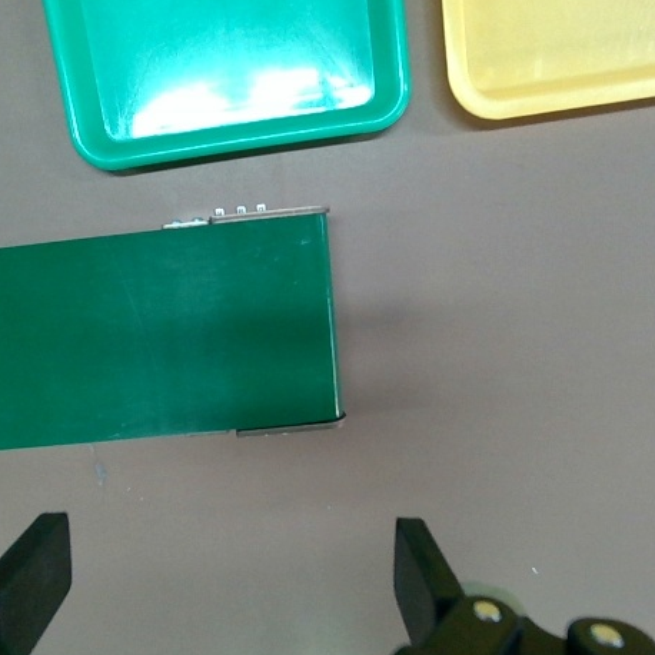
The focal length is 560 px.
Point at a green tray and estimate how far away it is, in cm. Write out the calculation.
Pixel: (173, 70)
Edges: (59, 77), (408, 77)
Span in the image = 408 − 59 = 349 px
True span ≈ 25.4 cm
Depth = focal length × true span ÷ span in the image = 560 × 25.4 ÷ 349 = 40.8 cm
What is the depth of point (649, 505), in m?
0.496
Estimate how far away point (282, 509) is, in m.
0.502
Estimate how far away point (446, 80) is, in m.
0.419
